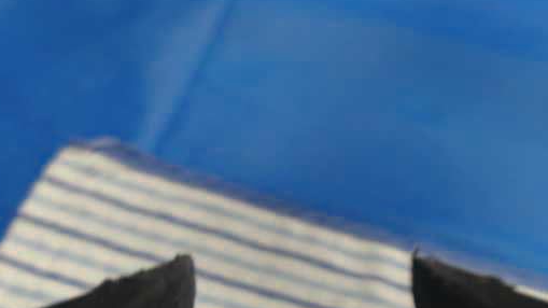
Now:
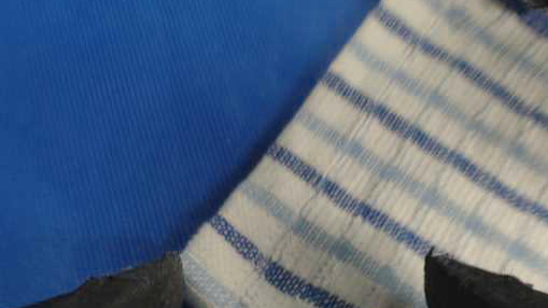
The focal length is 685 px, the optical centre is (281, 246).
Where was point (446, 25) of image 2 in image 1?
[84, 176]
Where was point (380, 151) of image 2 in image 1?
[54, 245]
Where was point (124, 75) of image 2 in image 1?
out of view
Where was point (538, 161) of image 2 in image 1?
[138, 230]
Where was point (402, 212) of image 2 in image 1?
[68, 270]
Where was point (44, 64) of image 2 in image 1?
out of view
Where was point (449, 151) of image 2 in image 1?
[90, 236]
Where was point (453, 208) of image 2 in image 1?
[95, 262]
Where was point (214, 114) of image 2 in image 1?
out of view
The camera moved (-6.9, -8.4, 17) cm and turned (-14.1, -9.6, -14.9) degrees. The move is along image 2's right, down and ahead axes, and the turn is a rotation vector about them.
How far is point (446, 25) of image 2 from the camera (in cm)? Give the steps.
Same point in image 1: (84, 176)
Lens distortion: small
With the camera's turn undone = (84, 176) rotated by (14.1, 9.6, 14.9) degrees = (242, -32)
Shift in x = 242 − 446 = -204 px
Pixels from centre = 242 − 281 = -39 px
Depth = (focal length × move right − pixels from centre × move ahead) ÷ shift = (685 × (-6.9) − (-39) × 17) ÷ (-204) = (-4726.5 − (-663)) ÷ (-204) = -4063.5 ÷ (-204) = 19.9 cm
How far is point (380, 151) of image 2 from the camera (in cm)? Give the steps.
Same point in image 1: (54, 245)
Lens distortion: small
With the camera's turn undone = (54, 245) rotated by (14.1, 9.6, 14.9) degrees = (198, 33)
Shift in x = 198 − 380 = -182 px
Pixels from centre = 198 − 281 = -83 px
Depth = (focal length × move right − pixels from centre × move ahead) ÷ shift = (685 × (-6.9) − (-83) × 17) ÷ (-182) = (-4726.5 − (-1411)) ÷ (-182) = -3315.5 ÷ (-182) = 18.2 cm
